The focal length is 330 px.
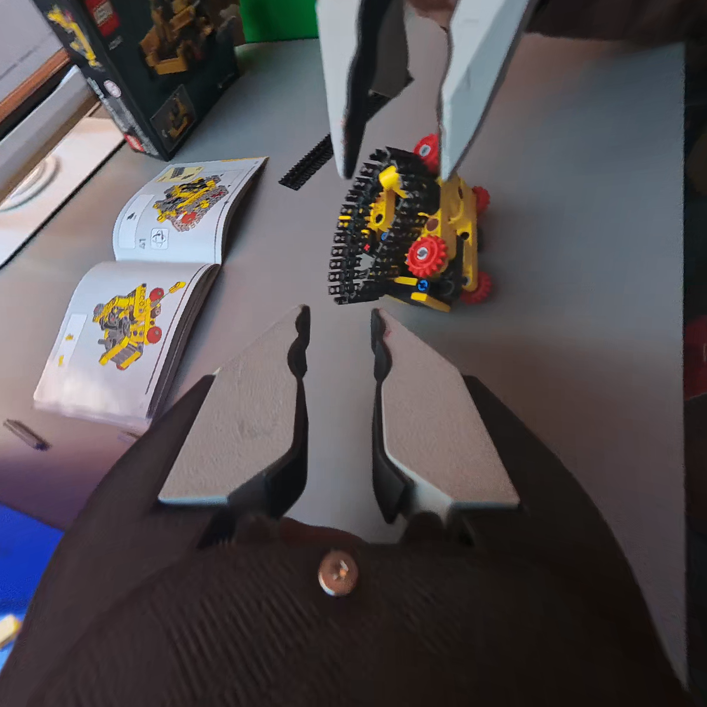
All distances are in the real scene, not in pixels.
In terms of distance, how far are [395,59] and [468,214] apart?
8.1cm

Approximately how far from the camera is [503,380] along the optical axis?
167mm

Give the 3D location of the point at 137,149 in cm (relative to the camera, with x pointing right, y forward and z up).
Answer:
(-21.1, 30.6, 20.0)

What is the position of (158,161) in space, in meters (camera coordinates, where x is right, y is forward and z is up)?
(-0.195, 0.312, 0.191)

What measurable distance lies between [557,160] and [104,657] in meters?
0.291

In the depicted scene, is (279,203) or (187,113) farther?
(187,113)

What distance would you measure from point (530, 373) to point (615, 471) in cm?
5.0

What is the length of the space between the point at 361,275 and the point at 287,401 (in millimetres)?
88

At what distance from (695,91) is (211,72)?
1.421ft

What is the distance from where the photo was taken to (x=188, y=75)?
29.4cm

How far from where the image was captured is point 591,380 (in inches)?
6.29

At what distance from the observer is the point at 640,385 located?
0.510 feet

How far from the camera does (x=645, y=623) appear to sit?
51 millimetres

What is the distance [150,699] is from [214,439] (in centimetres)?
4.2

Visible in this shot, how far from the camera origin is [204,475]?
6.8 centimetres

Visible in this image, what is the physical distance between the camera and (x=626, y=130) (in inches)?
8.52

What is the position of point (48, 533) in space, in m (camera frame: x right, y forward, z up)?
(-0.152, 0.162, -0.088)

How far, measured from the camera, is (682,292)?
16.9 cm

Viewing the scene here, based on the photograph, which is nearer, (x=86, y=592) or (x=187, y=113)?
(x=86, y=592)

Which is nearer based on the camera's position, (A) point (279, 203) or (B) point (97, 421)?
(B) point (97, 421)

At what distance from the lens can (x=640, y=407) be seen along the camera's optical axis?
0.152m

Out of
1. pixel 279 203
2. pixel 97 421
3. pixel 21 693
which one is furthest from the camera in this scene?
pixel 279 203

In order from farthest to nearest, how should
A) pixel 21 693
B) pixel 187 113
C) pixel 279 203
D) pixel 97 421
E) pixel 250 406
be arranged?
1. pixel 187 113
2. pixel 279 203
3. pixel 97 421
4. pixel 250 406
5. pixel 21 693
